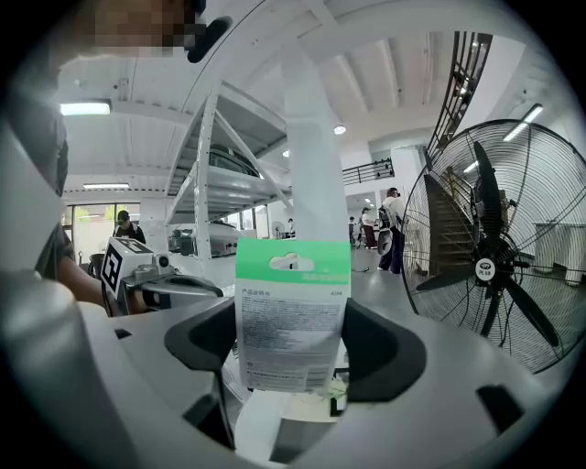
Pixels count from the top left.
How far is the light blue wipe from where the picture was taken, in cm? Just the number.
Light blue wipe not found.
distance from camera to the small package, in cm? Just the number.
7.1
Of the spot at pixel <372, 164> and the spot at pixel <200, 241>, which one is farther from the camera?
spot at pixel <372, 164>
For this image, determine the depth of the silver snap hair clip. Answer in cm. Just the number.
Not found.
